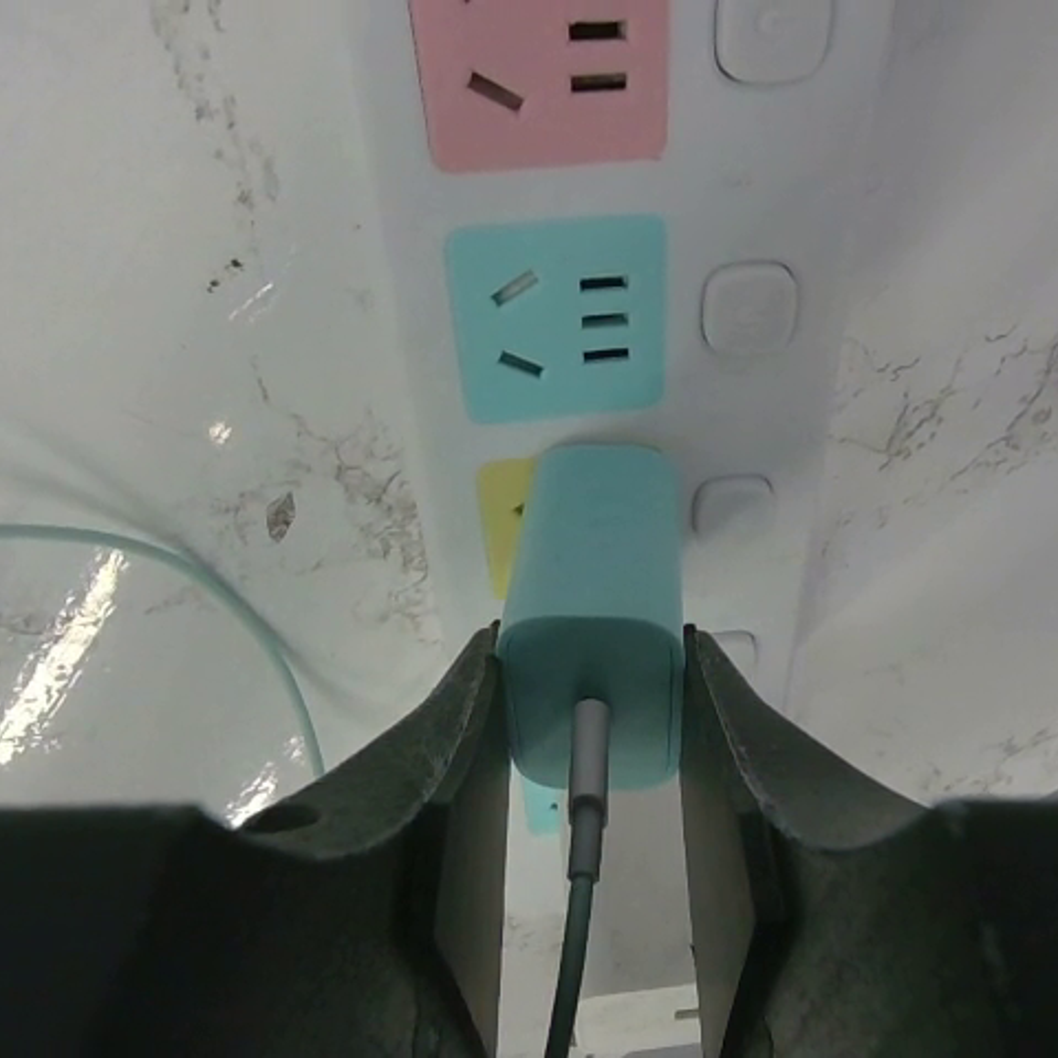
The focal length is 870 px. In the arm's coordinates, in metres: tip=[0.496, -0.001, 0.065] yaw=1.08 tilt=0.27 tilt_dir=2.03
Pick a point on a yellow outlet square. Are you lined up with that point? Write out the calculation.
Yellow outlet square: at (503, 483)
Going straight down, the gripper lands at: (597, 651)
Error right in the image ≈ -0.013 m
Error up in the image ≈ 0.001 m
Image right, in the arm's axes = (cos(yaw), sin(yaw)) = (cos(1.08), sin(1.08)) = (0.471, 0.882)
Image up, in the arm's axes = (-sin(yaw), cos(yaw)) = (-0.882, 0.471)
Move = error right * image right + error up * image up = -0.013 * (0.471, 0.882) + 0.001 * (-0.882, 0.471) = (-0.007, -0.011) m
Target = tip + move = (0.496, -0.001) + (-0.007, -0.011) = (0.489, -0.012) m
Distance to move = sqrt((-0.007)^2 + (-0.011)^2) = 0.013 m
Lined up (within 0.02 m)? 0.013 < 0.02, so yes
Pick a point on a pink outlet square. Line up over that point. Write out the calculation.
Pink outlet square: at (532, 82)
Going straight down, the gripper lands at: (597, 651)
Error right in the image ≈ -0.003 m
Error up in the image ≈ 0.081 m
Image right, in the arm's axes = (cos(yaw), sin(yaw)) = (cos(1.08), sin(1.08)) = (0.471, 0.882)
Image up, in the arm's axes = (-sin(yaw), cos(yaw)) = (-0.882, 0.471)
Move = error right * image right + error up * image up = -0.003 * (0.471, 0.882) + 0.081 * (-0.882, 0.471) = (-0.073, 0.036) m
Target = tip + move = (0.496, -0.001) + (-0.073, 0.036) = (0.423, 0.035) m
Distance to move = sqrt((-0.073)^2 + 0.036^2) = 0.081 m
Already lined up (within 0.02 m)? 0.081 >= 0.02, so no
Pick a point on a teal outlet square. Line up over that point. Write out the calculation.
Teal outlet square: at (556, 298)
Going straight down, the gripper lands at: (597, 651)
Error right in the image ≈ 0.001 m
Error up in the image ≈ 0.043 m
Image right, in the arm's axes = (cos(yaw), sin(yaw)) = (cos(1.08), sin(1.08)) = (0.471, 0.882)
Image up, in the arm's axes = (-sin(yaw), cos(yaw)) = (-0.882, 0.471)
Move = error right * image right + error up * image up = 0.001 * (0.471, 0.882) + 0.043 * (-0.882, 0.471) = (-0.037, 0.021) m
Target = tip + move = (0.496, -0.001) + (-0.037, 0.021) = (0.459, 0.020) m
Distance to move = sqrt((-0.037)^2 + 0.021^2) = 0.043 m
Already lined up (within 0.02 m)? 0.043 >= 0.02, so no
